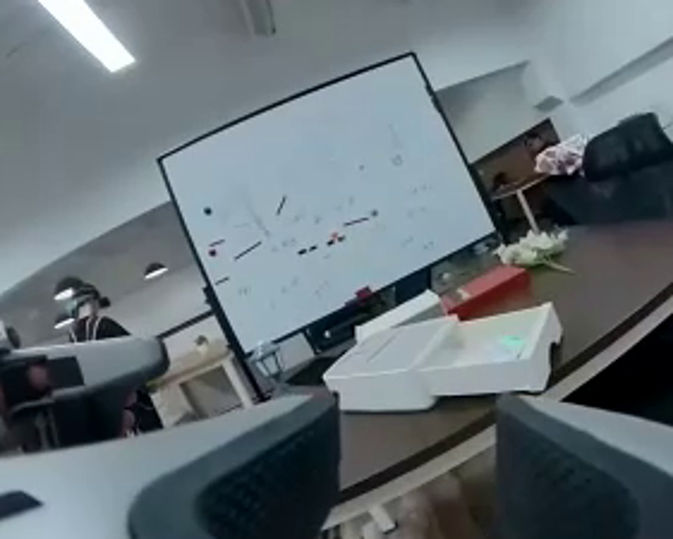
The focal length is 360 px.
Q: What's the as-the-crow-flies distance from the surface at (x=384, y=238) to the surface at (x=276, y=34)? Use m.
A: It comes to 3.06 meters.
Q: How much farther away does the surface at (x=384, y=238) sit than the surface at (x=542, y=245)? Use m.
A: Just about 0.48 meters.
Q: Camera-to-surface at (x=276, y=34) range? Use m.
A: 3.31 meters, roughly.
Q: How far is the surface at (x=190, y=17) from me, looking through this camera? Use m.
A: The surface at (x=190, y=17) sits about 2.99 meters away.
Q: What is the depth value of the surface at (x=487, y=22)? Use m.
A: Around 3.29 meters.
Q: Would you say the surface at (x=276, y=233) sits under 1 meter away from the camera? (Y/N)
A: N
Q: Estimate how far the surface at (x=190, y=17) lies from the surface at (x=276, y=233) in the physical scene. Use m.
A: Somewhere around 2.98 meters.
